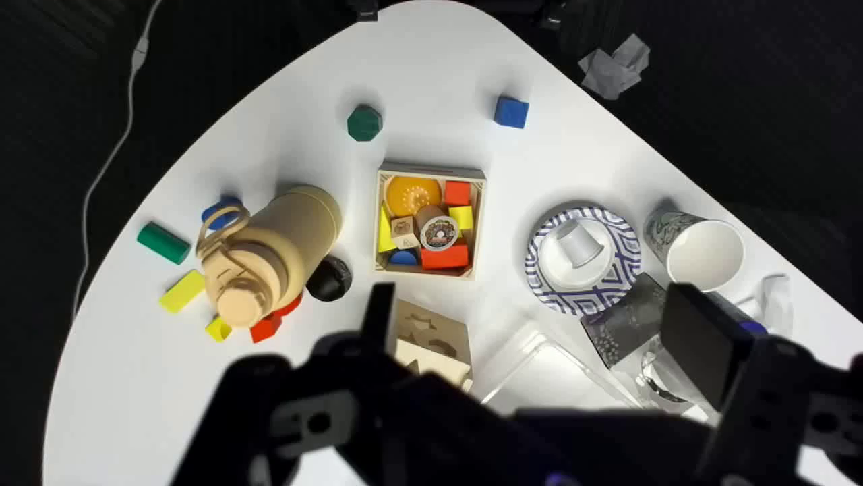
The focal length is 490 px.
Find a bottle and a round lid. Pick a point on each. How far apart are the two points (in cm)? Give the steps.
Bottle: at (261, 255), depth ≈ 44.3 cm
Round lid: at (241, 302), depth ≈ 42.4 cm
Offset across the image ≈ 4.2 cm
Depth offset = 44.3 − 42.4 = 1.9 cm
Total distance = √(offset across the image² + depth offset²) = √(4.2² + 1.9²) = 4.6 cm
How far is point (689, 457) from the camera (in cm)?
8.5
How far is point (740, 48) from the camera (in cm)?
134.1
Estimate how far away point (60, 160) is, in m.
1.464
